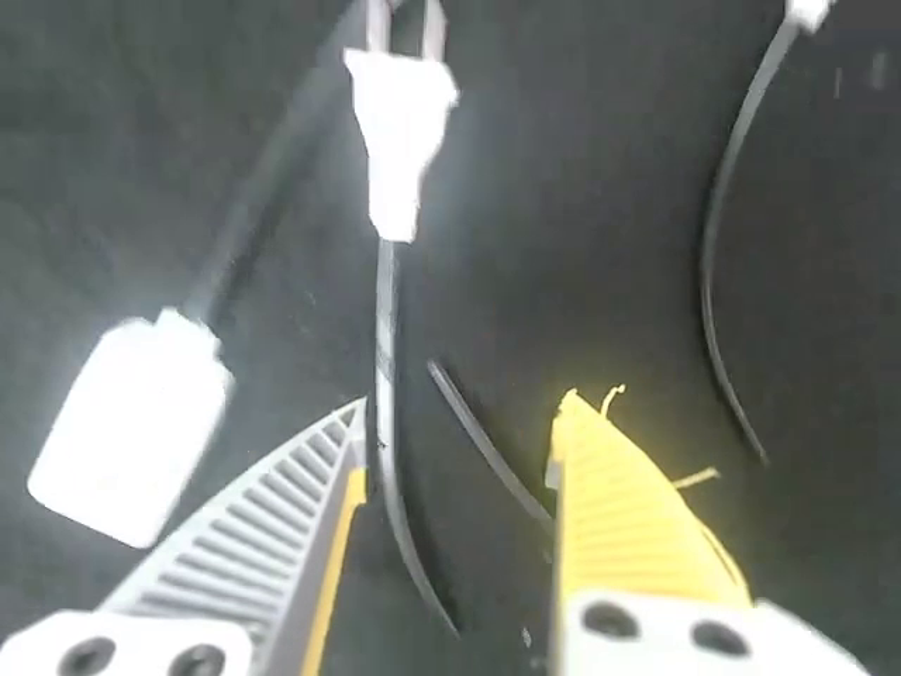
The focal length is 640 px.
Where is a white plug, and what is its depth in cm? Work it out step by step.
Location: (148, 395)
Endpoints: (85, 525), (187, 319)
Span in pixels = sqrt((187 - 85)^2 + (525 - 319)^2) = 230 px
Actual span ≈ 6.0 cm
Depth = focal length * actual span / span in pixels = 640 * 6.0 / 230 = 16.7 cm
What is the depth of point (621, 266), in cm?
17.3
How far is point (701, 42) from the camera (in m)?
0.159
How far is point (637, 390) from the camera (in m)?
0.183
